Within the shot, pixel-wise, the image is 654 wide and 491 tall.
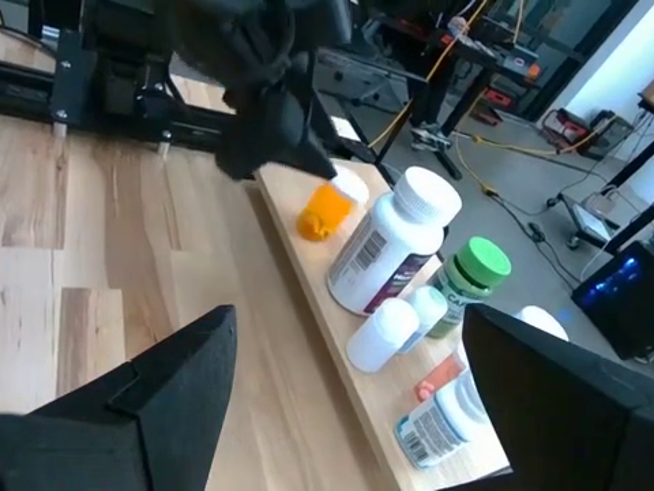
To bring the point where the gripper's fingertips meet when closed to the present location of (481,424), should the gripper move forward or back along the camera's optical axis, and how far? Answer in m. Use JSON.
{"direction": "forward", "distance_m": 0.172}

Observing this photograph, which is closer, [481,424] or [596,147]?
[481,424]

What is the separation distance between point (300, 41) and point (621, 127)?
4949 millimetres

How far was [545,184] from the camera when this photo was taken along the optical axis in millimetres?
3874

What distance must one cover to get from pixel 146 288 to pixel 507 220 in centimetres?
294.6

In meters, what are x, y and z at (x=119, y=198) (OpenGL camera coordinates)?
(-0.203, 0.046, -0.424)

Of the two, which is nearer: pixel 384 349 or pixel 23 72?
pixel 384 349

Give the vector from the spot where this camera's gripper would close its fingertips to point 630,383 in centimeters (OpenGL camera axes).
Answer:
(3.7, -0.2, 4.3)

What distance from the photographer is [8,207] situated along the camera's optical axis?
360mm

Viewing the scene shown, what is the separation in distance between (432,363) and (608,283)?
2.56 m

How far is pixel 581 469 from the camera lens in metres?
0.07

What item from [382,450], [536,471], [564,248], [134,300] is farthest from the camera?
[564,248]

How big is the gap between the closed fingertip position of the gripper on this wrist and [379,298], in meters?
0.27

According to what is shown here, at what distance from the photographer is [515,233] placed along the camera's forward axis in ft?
9.45

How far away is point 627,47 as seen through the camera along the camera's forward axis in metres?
3.92

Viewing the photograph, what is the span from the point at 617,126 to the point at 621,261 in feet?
8.26

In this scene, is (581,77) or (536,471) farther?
(581,77)

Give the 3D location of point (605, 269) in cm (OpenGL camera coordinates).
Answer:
(157.1, -13.5, -250.8)

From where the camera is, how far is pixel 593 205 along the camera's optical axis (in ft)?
11.58

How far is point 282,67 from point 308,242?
0.18 meters

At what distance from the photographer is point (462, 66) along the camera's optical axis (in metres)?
3.16

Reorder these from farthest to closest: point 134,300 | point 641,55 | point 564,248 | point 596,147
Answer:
point 596,147
point 641,55
point 564,248
point 134,300

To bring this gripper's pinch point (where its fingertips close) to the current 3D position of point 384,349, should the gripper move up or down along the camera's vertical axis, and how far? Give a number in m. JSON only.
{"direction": "down", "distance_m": 0.060}

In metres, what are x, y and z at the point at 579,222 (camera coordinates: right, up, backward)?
(1.822, 0.162, -3.207)

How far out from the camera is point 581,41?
13.597ft

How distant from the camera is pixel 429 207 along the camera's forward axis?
333 mm

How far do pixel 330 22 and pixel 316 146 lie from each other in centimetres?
8.4
